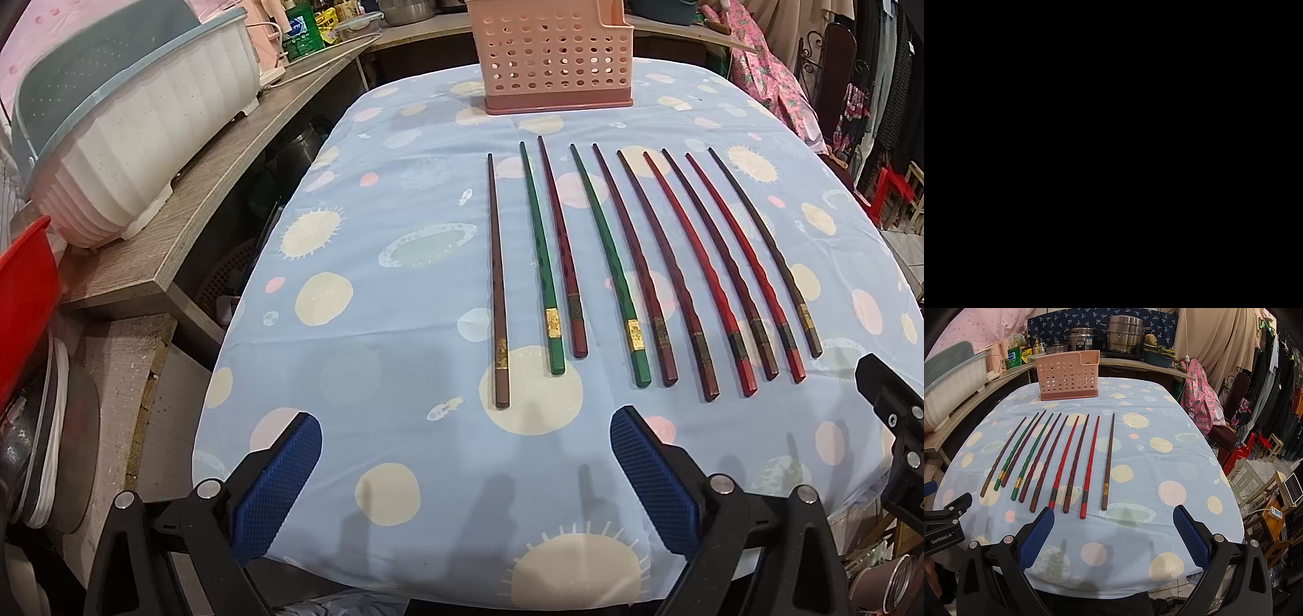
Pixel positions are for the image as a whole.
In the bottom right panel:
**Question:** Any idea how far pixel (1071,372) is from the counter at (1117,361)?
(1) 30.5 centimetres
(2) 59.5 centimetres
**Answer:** 2

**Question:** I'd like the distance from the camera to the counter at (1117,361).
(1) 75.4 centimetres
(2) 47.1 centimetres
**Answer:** 1

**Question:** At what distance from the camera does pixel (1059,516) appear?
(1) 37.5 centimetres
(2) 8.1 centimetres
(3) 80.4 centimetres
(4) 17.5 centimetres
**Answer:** 4

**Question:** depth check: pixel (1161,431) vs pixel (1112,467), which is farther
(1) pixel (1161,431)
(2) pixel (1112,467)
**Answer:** 1

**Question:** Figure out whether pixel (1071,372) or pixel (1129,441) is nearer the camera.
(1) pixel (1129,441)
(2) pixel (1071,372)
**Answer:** 1

